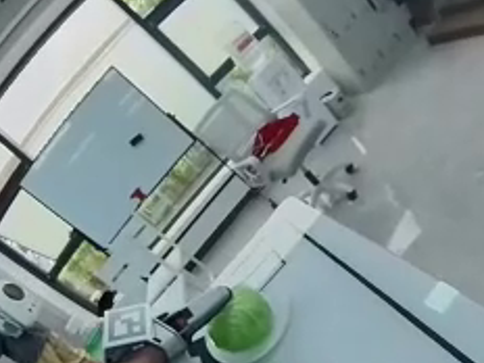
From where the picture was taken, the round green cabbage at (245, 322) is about 44 centimeters away.
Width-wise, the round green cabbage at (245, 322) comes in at 7 centimeters.
